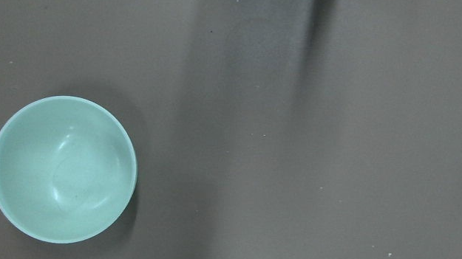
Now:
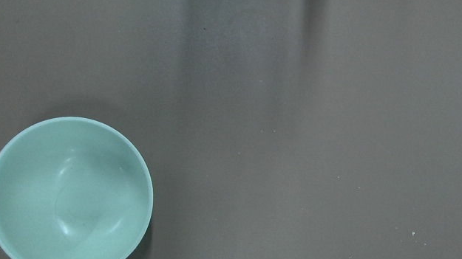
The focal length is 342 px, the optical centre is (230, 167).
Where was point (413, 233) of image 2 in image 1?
[389, 254]
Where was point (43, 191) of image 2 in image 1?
[44, 161]
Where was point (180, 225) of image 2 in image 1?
[163, 211]
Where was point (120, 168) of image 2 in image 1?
[114, 150]
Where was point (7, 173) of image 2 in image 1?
[13, 139]
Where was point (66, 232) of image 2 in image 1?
[59, 201]
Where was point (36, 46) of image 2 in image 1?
[59, 30]
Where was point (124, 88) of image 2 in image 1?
[130, 78]
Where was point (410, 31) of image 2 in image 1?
[413, 55]
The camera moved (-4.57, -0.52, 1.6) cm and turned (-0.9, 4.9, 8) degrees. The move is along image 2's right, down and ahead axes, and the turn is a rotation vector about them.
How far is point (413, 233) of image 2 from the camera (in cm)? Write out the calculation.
Same point in image 1: (389, 254)
Lens distortion: small
With the camera's turn undone = (389, 254) rotated by (0.9, -4.9, -8) degrees = (364, 225)
Parallax in x = 364 - 413 = -49 px
Pixels from centre = 364 - 230 = 134 px
Depth = (focal length × move right - pixels from centre × move ahead) / parallax = (342 × (-4.57) - 134 × 1.6) / (-49) = (-1562.94 - 214.4) / (-49) = -1777.34 / (-49) = 36.3 cm
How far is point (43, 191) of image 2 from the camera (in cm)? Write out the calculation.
Same point in image 1: (44, 161)
Lens distortion: small
With the camera's turn undone = (44, 161) rotated by (0.9, -4.9, -8) degrees = (5, 185)
Parallax in x = 5 - 43 = -38 px
Pixels from centre = 5 - 230 = -225 px
Depth = (focal length × move right - pixels from centre × move ahead) / parallax = (342 × (-4.57) - (-225) × 1.6) / (-38) = (-1562.94 - (-360)) / (-38) = -1202.94 / (-38) = 31.7 cm
